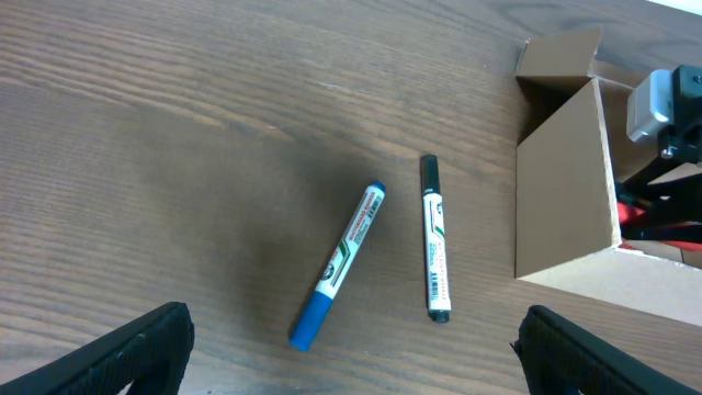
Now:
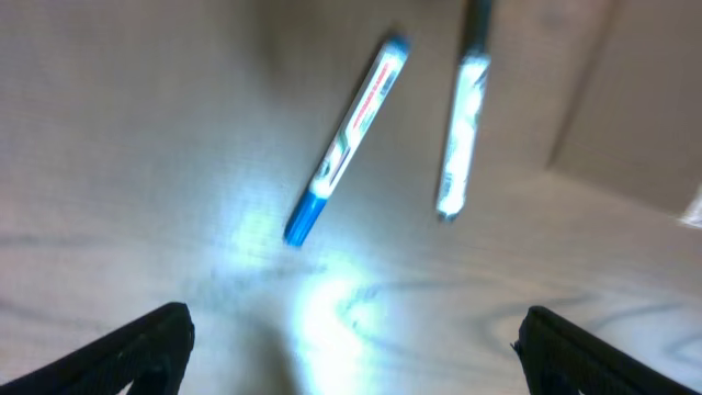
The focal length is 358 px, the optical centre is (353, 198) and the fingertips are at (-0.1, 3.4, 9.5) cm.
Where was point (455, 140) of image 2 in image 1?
[433, 246]
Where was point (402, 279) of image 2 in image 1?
[402, 388]
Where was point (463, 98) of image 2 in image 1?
[431, 213]
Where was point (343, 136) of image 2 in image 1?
[344, 243]
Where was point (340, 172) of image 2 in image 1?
[342, 274]
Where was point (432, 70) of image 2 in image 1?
[404, 208]
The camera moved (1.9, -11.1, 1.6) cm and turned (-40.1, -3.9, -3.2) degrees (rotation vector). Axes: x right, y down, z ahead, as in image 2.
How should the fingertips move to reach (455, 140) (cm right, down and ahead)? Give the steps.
Match in image 1: (433, 246)
Lens distortion: small
Without the rotation = (433, 246) rotated by (40.1, 3.9, 3.2) degrees = (481, -25)
Parallax in y = -25 - 140 = -165 px
Pixels from centre = -25 - 198 = -223 px
Depth = (focal length * move down - pixels from centre * move ahead) / parallax = (358 * (-11.1) - (-223) * 1.6) / (-165) = (-3973.8 - (-356.8)) / (-165) = -3617 / (-165) = 21.9 cm
Right of the camera = (x - centre x) * depth / focal length = (455 - 353) * 21.9 / 358 = 6.2 cm
Down from the camera = (y - centre y) * depth / focal length = (140 - 198) * 21.9 / 358 = -3.5 cm
From the fingertips = (right, down, depth) - fingertips = (6.2, -3.5, 21.9) - (-0.1, 3.4, 9.5) = (6.3, -6.9, 12.4) cm
Would the fingertips close on that exact spot? no
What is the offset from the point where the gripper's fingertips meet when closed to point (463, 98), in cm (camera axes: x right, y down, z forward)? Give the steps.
Match in image 1: (431, 213)
Lens distortion: small
Without the rotation = (431, 213) rotated by (40.1, 3.9, 3.2) degrees = (489, -74)
Parallax in y = -74 - 98 = -172 px
Pixels from centre = -74 - 198 = -272 px
Depth = (focal length * move down - pixels from centre * move ahead) / parallax = (358 * (-11.1) - (-272) * 1.6) / (-172) = (-3973.8 - (-435.2)) / (-172) = -3538.6 / (-172) = 20.6 cm
Right of the camera = (x - centre x) * depth / focal length = (463 - 353) * 20.6 / 358 = 6.3 cm
Down from the camera = (y - centre y) * depth / focal length = (98 - 198) * 20.6 / 358 = -5.8 cm
From the fingertips = (right, down, depth) - fingertips = (6.3, -5.8, 20.6) - (-0.1, 3.4, 9.5) = (6.4, -9.2, 11.1) cm
Would the fingertips close on that exact spot? no
